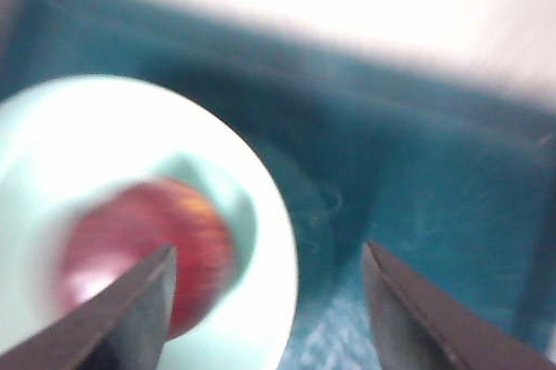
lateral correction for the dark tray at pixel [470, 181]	8 centimeters to the right
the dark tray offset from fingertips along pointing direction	8 centimeters
